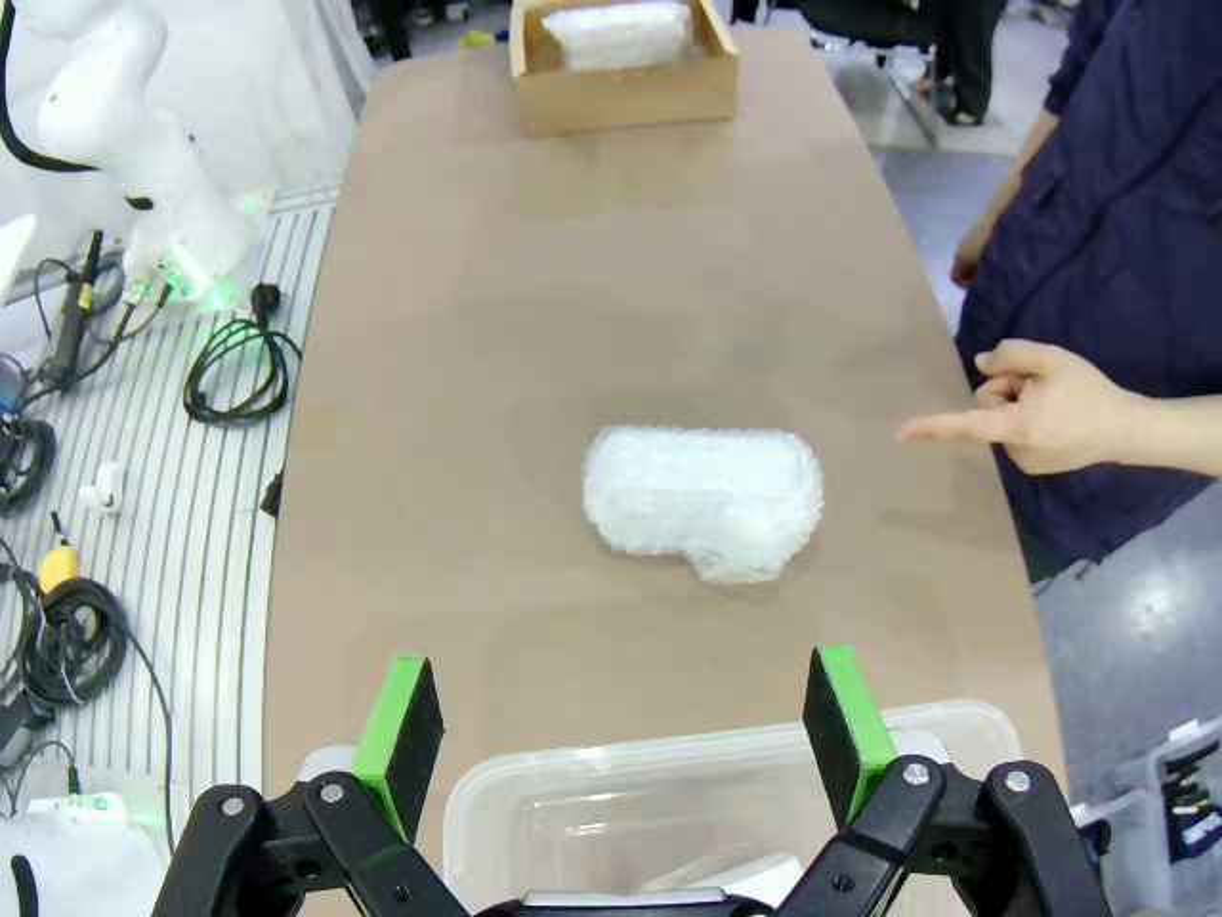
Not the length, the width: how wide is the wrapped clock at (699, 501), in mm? approximately 106 mm
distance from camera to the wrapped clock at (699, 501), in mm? approximately 437 mm
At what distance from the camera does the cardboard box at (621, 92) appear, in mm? approximately 671 mm
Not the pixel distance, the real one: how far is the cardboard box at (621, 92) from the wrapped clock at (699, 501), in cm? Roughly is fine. approximately 49 cm
